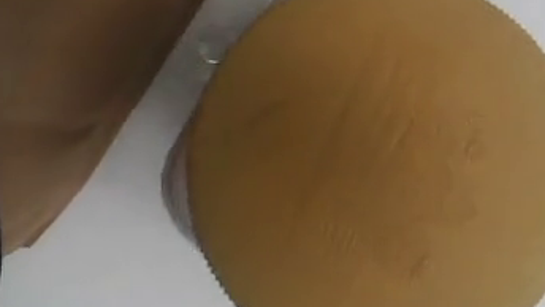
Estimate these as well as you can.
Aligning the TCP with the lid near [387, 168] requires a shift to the right.
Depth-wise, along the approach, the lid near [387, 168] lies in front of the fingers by 6.0 cm.
